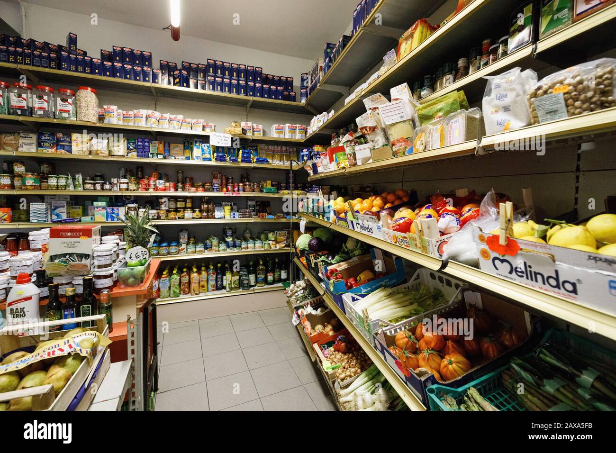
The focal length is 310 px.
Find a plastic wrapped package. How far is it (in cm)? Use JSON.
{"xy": [507, 100], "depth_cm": 82.7}
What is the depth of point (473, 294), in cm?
132.3
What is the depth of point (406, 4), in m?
1.538
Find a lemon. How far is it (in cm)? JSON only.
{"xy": [573, 237], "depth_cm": 71.4}
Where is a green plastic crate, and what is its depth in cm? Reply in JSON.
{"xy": [484, 389], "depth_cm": 98.5}
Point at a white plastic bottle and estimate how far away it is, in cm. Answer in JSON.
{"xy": [23, 303], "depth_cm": 116.3}
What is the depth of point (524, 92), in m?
0.808
